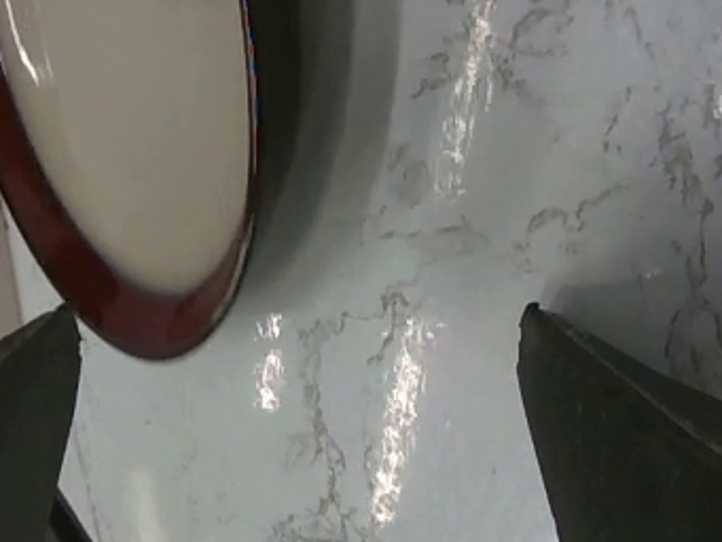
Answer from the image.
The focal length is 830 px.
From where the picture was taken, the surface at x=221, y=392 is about 26.1 centimetres away.
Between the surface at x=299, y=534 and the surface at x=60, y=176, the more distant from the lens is the surface at x=60, y=176.
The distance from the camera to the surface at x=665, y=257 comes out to 13.2 centimetres.
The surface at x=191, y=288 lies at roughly 23.6 centimetres from the camera.
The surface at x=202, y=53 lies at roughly 20.5 centimetres from the camera.
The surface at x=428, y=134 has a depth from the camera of 16.3 centimetres.
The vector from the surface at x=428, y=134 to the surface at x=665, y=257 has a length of 5.2 centimetres.
